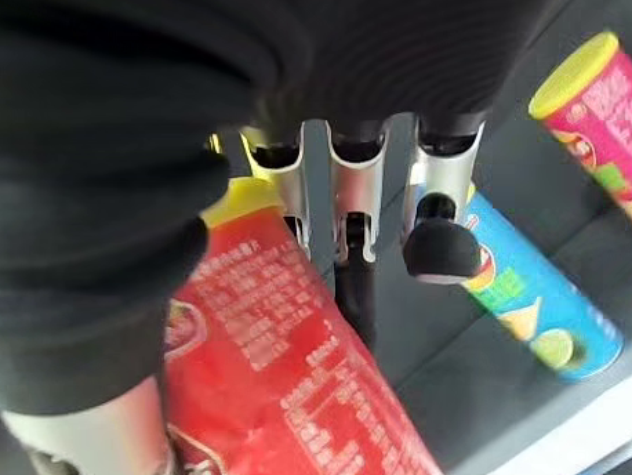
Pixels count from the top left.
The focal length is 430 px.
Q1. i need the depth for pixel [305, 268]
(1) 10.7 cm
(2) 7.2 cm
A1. (1)

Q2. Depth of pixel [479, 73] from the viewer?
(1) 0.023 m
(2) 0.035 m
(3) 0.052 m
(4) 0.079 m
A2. (4)

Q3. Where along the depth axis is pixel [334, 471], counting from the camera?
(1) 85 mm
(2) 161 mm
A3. (1)

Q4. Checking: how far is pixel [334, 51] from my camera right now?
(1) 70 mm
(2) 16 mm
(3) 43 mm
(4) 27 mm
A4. (1)

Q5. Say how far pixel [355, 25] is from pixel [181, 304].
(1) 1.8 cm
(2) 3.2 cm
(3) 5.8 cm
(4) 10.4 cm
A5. (3)

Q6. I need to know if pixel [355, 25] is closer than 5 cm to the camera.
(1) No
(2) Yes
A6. (1)

